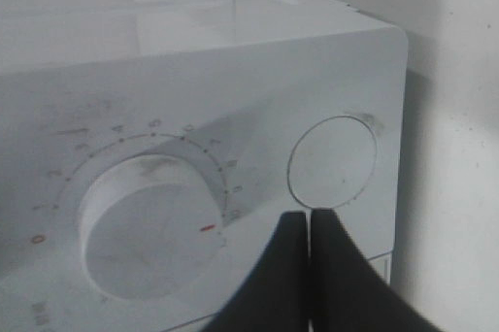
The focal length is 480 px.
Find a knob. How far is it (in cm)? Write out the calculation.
Pixel: (149, 213)
Endpoints: (142, 155), (158, 297)
Apparent size = √((158 - 142)² + (297 - 155)²) = 143 px
Physical size ≈ 4.1 cm
Distance = focal length × physical size / apparent size = 480 × 4.1 / 143 = 13.8 cm
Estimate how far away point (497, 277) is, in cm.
15.9
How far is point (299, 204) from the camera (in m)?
0.167
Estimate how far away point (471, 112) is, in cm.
16.3
